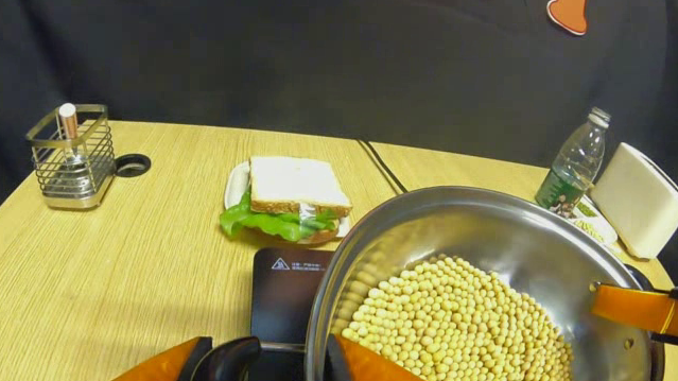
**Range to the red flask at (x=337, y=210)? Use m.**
I can't spot any red flask.

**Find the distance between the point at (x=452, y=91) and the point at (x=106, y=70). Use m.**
approx. 0.647 m

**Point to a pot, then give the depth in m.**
(x=514, y=248), 0.256 m

